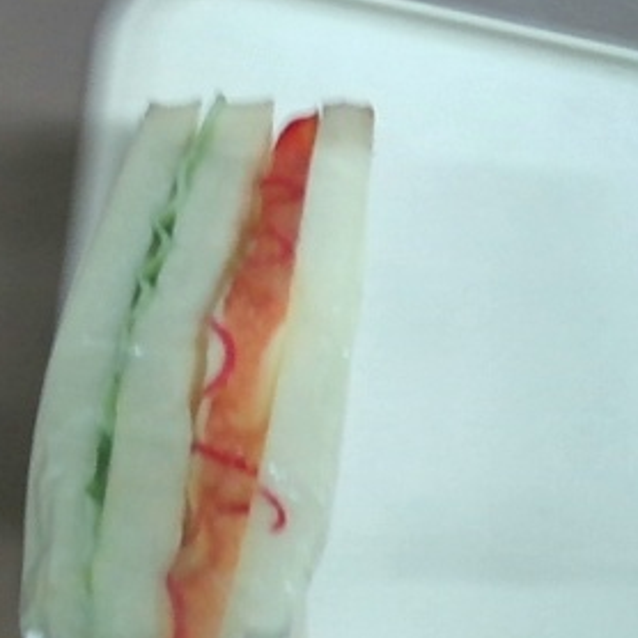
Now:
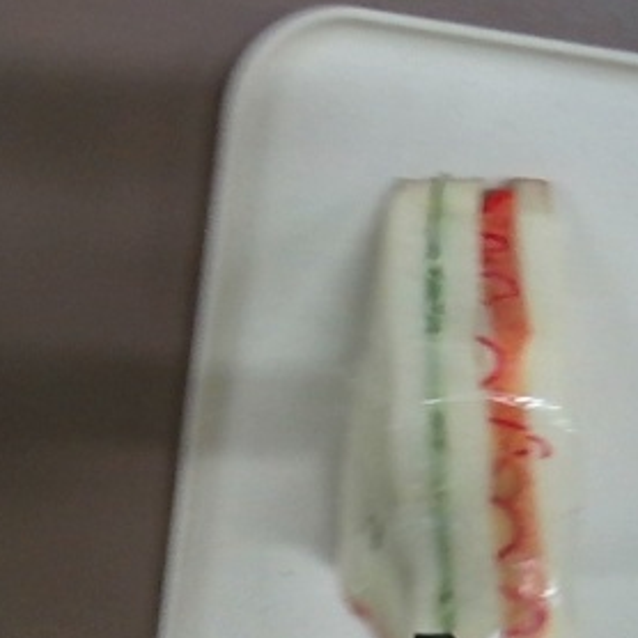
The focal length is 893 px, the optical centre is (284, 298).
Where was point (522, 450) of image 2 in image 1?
moved
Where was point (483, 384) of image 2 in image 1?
moved
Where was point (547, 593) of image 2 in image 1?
moved
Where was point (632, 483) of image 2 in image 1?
[494, 439]
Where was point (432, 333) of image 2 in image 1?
moved
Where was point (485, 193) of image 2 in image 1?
moved
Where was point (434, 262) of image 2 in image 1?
moved
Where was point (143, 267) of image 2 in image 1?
[21, 214]
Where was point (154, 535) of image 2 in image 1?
hidden
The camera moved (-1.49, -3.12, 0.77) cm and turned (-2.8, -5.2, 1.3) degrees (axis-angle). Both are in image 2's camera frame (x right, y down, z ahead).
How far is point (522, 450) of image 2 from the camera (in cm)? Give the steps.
In image 1: it moved, so can't triangulate
Depth ≈ 25.3 cm
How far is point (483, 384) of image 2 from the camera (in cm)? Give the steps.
In image 1: it moved, so can't triangulate
Depth ≈ 25.8 cm
